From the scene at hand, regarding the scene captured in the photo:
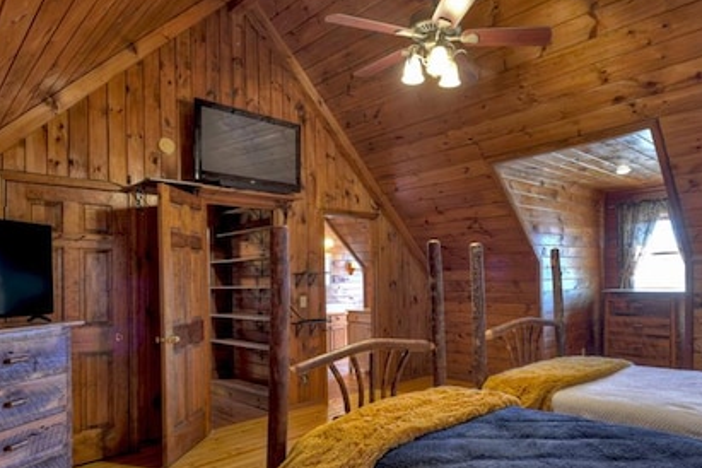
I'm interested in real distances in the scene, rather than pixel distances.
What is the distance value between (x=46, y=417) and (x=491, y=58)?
12.2 feet

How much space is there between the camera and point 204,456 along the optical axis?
371 centimetres

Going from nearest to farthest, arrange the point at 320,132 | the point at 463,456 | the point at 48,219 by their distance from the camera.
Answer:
the point at 463,456 → the point at 48,219 → the point at 320,132

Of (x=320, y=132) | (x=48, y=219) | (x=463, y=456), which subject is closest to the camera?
(x=463, y=456)

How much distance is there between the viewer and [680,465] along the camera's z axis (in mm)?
1467

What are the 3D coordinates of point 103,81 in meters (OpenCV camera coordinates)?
(-1.76, -1.09, 3.98)

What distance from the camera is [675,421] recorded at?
2.18 metres

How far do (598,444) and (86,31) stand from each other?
9.89ft

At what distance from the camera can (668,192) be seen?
3.98 meters

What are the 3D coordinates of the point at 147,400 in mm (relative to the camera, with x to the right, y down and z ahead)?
(-1538, 1282, 4008)

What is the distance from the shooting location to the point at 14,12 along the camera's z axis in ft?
6.14

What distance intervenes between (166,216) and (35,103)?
1051 mm

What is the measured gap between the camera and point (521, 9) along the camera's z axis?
11.4 feet

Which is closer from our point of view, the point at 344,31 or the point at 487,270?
the point at 344,31

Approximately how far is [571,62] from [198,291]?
10.6ft

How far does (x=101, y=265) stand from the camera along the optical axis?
12.8ft

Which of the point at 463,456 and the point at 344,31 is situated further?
the point at 344,31

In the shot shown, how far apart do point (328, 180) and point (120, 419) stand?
2.81 m

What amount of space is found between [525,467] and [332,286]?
21.9ft

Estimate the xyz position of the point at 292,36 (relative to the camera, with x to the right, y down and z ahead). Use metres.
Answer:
(-0.50, -1.75, 4.82)

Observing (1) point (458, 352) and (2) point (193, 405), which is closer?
(2) point (193, 405)

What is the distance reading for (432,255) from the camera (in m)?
2.78

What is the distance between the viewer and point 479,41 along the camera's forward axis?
8.73 feet
